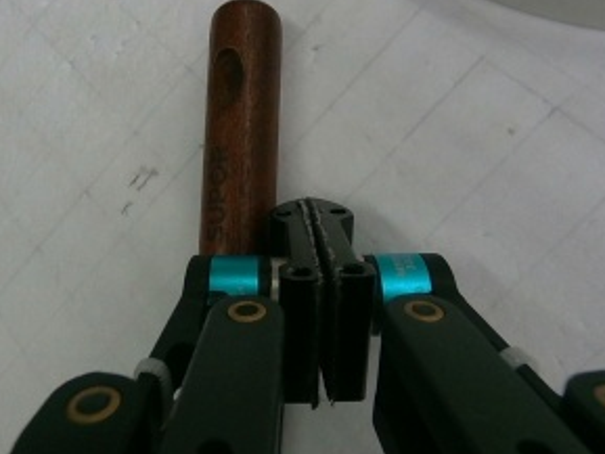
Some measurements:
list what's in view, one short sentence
A brown wooden handle with a slot near its end, a black gripper with teal bands, and the edge of something pale grey at the top right.
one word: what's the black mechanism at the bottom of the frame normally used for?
Gripping
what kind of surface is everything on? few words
Whitish surface with faint diagonal lines
Measure the straight-line distance from the handle seen at [241, 128] to the surface at [564, 189]. Answer in m.
0.071m.
Along the viewing direction, how far away is the handle seen at [241, 128], in m?
0.104m.
Find the depth of the surface at [564, 189]. Answer in m.
0.101m.
